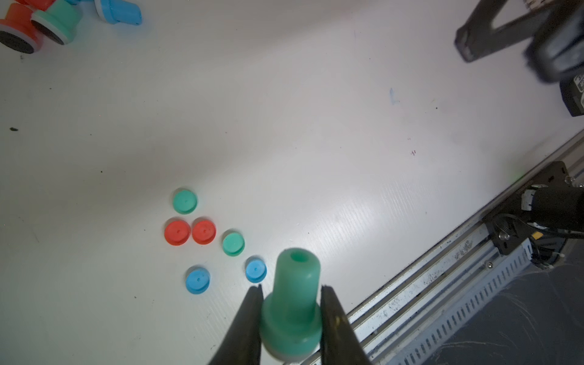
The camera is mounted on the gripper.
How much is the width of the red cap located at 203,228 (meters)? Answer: I'd put it at 0.027 m.
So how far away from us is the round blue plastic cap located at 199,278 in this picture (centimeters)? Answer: Roughly 24.0 cm from the viewpoint.
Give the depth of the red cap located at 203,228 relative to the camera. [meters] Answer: Around 0.241 m.
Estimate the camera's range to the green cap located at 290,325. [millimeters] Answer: Around 80 mm.
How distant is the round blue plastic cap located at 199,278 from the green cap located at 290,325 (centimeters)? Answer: Best guess: 20.0 cm.
